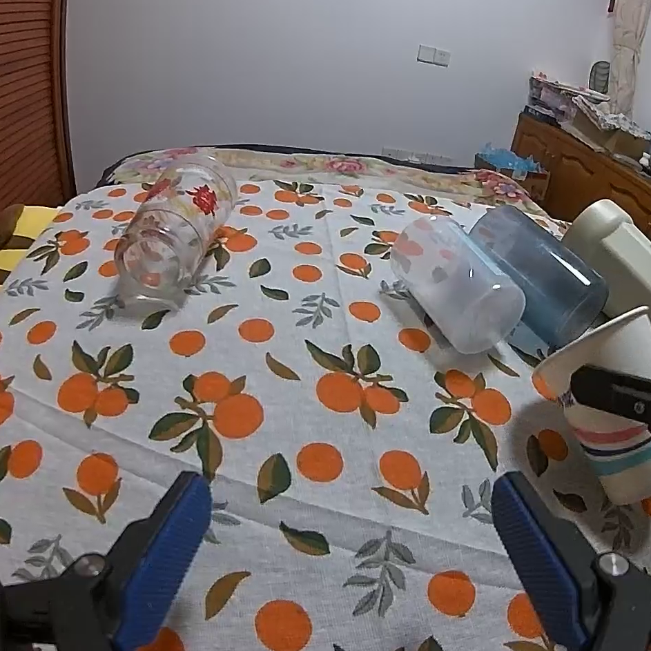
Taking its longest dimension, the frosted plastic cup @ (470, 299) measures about 9.4 centimeters.
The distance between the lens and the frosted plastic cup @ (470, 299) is 23.1 centimeters.
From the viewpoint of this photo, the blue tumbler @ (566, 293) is 24.5 centimeters away.
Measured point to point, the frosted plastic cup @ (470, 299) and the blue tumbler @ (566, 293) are 7.2 centimeters apart.
